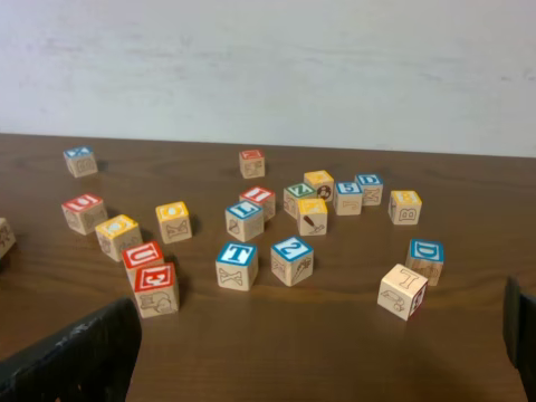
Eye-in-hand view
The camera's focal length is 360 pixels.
If the wrist camera rolled 180 degrees about its lens axis, on which side of the pale wooden cube at pixel [403, 285] would the pale block at pixel [237, 261] appear, left or right? -> right
Should the operator aim the camera further left or right to frame the plain-sided block at pixel [85, 211] in the middle? -> left
Suppose a caption reads 'the pale block at pixel [237, 261] appears on the right side of the pale wooden cube at pixel [403, 285]'. Is the caption in error? -> yes
With y measured upward from the image's bottom edge, which of the plain-sided block at pixel [85, 211] or the pale wooden cube at pixel [403, 285] comes first when sorting by y ascending? -> the pale wooden cube
